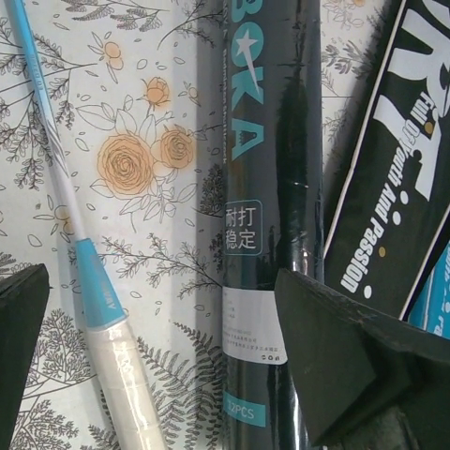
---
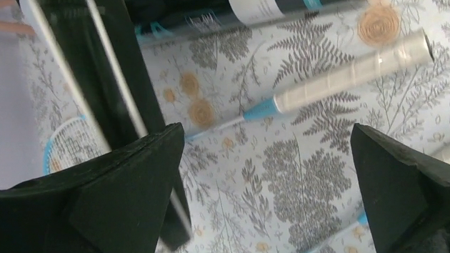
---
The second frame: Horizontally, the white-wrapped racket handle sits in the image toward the right.
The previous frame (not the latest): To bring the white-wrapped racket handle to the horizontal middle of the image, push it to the right.
